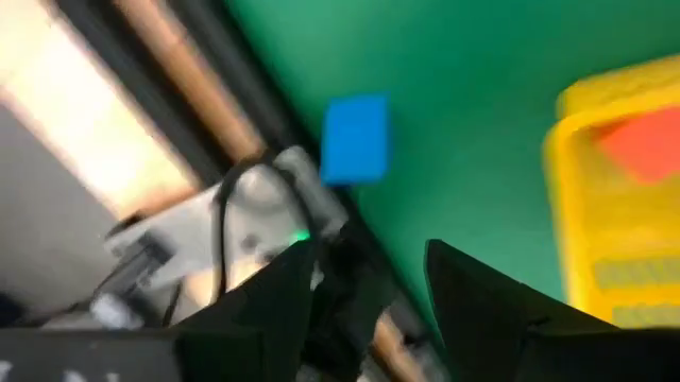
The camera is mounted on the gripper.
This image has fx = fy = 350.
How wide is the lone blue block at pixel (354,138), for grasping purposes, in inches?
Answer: 1.2 in.
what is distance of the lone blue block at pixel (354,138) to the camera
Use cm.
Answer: 15.2 cm.
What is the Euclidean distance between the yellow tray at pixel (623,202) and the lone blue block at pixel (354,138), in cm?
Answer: 11.2 cm.
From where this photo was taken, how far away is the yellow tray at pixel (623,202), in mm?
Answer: 137 mm.
